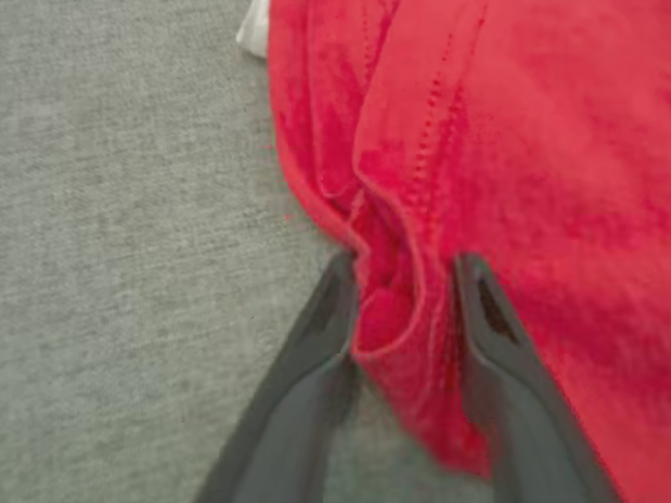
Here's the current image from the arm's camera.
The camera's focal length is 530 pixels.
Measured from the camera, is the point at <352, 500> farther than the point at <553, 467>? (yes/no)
Yes
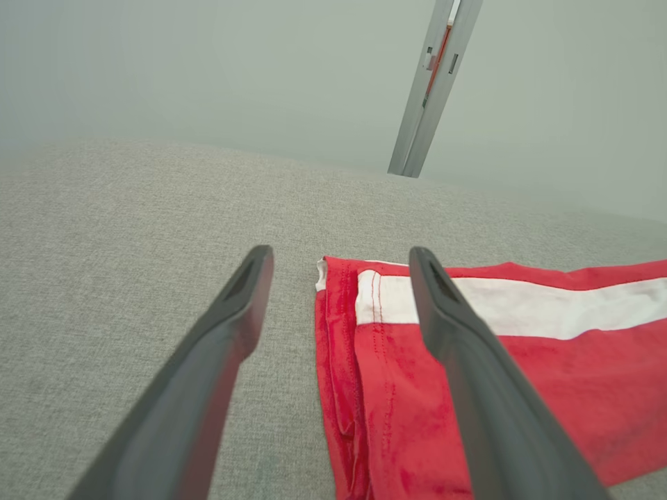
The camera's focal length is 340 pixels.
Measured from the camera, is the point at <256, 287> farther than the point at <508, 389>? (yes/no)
Yes
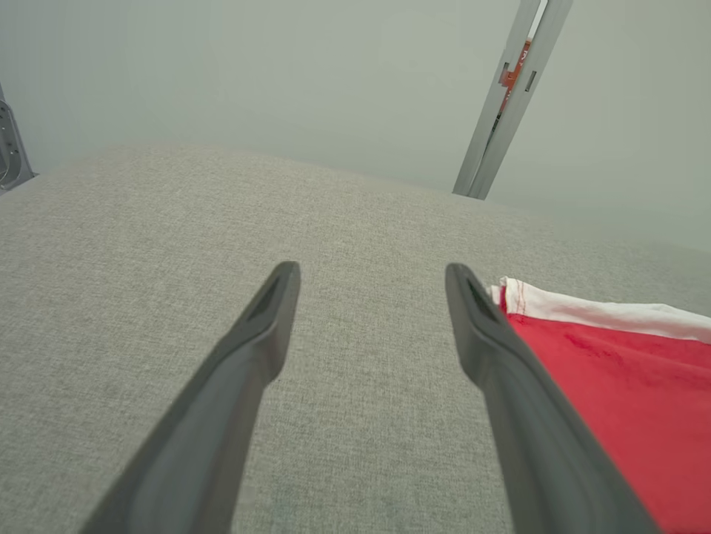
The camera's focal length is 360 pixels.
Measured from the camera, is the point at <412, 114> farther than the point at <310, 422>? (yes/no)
Yes
